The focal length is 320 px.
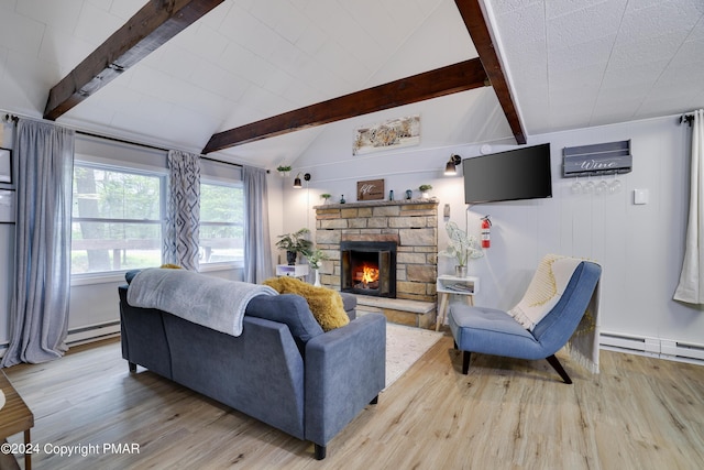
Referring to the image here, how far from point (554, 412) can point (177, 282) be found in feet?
8.34

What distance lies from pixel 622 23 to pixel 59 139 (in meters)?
4.41

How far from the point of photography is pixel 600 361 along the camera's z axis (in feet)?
9.41

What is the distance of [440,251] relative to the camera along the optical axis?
4055 millimetres

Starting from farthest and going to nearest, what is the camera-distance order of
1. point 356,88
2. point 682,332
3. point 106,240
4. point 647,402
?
1. point 356,88
2. point 106,240
3. point 682,332
4. point 647,402

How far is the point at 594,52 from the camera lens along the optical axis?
184cm

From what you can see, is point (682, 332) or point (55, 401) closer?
point (55, 401)

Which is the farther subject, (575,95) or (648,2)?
(575,95)

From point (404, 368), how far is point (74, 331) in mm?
3290

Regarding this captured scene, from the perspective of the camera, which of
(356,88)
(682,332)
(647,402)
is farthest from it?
(356,88)

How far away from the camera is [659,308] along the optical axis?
116 inches

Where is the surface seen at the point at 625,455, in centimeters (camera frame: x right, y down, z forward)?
(140, 113, 164)

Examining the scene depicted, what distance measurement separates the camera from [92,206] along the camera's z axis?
3.45 m

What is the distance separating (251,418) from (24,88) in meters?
3.36

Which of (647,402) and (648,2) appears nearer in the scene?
(648,2)

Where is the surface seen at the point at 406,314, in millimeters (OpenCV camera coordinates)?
(660, 960, 3881)

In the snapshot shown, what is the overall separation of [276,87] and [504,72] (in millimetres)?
2717

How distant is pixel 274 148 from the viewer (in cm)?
496

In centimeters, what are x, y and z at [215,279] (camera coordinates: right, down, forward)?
(-84, 27, 197)

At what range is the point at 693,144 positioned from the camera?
108 inches

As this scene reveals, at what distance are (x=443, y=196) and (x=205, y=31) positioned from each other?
10.0 feet

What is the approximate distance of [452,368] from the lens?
2711 millimetres

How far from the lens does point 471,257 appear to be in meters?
3.72
